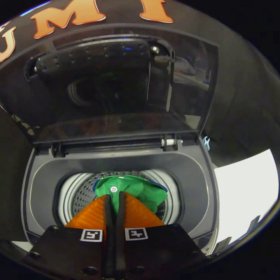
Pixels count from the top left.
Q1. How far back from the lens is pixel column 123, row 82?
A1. 197 millimetres

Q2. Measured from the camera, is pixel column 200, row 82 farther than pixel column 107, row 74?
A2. yes

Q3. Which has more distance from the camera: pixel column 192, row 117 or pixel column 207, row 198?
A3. pixel column 192, row 117

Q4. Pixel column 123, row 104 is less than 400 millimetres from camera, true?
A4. yes

